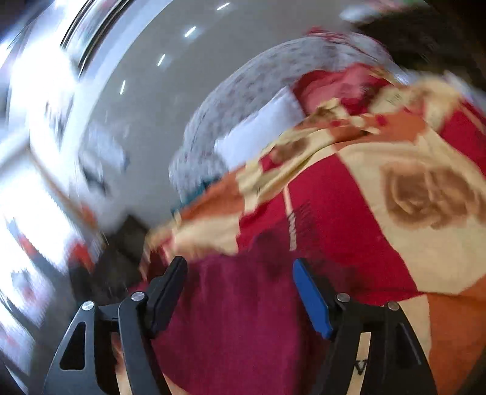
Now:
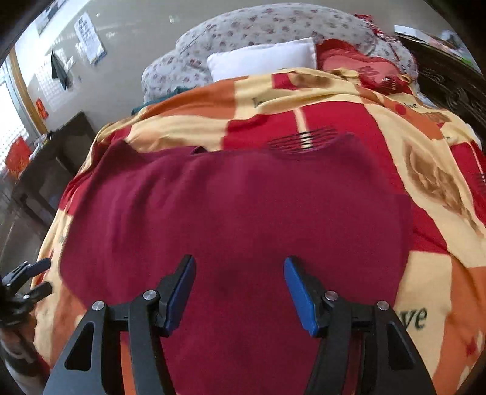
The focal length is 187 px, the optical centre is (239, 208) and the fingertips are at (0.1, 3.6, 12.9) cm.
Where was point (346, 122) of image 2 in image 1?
[321, 186]
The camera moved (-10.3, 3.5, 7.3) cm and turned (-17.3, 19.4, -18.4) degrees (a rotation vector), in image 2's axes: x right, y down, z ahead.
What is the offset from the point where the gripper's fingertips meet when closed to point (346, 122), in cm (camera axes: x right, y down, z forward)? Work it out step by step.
Same point in image 1: (321, 186)
Lens distortion: too large to triangulate
Estimated depth ≈ 21.7 cm
Right of the camera ≈ 15.5 cm
Down from the camera ≈ -12.6 cm
Offset = (right, down, depth) − fingertips = (15.5, -12.6, 21.7) − (0.1, 3.6, 12.9) = (15.4, -16.2, 8.8) cm
Would closing now pinch that exact spot? no
